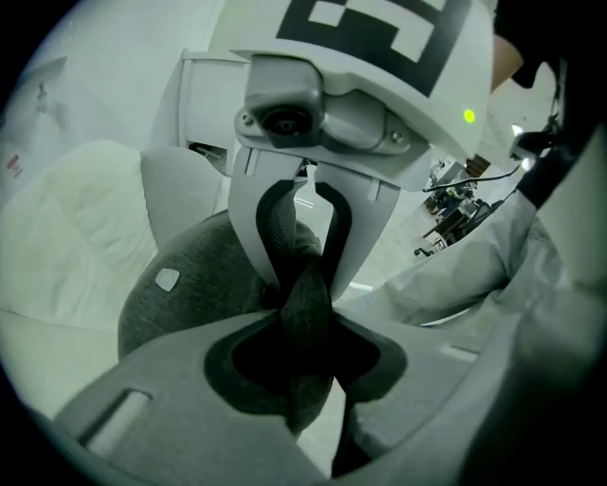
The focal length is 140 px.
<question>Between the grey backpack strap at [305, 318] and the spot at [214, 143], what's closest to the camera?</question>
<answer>The closer one is the grey backpack strap at [305, 318].</answer>
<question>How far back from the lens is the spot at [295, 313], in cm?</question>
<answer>Somewhere near 7.4 centimetres.</answer>
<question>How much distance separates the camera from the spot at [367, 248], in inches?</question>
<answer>3.7 inches or so.</answer>
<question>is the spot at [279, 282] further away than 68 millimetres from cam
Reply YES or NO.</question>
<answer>YES</answer>
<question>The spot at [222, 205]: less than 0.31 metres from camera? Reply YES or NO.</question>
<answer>NO</answer>
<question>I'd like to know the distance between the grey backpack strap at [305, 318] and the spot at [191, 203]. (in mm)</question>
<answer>~456 millimetres</answer>
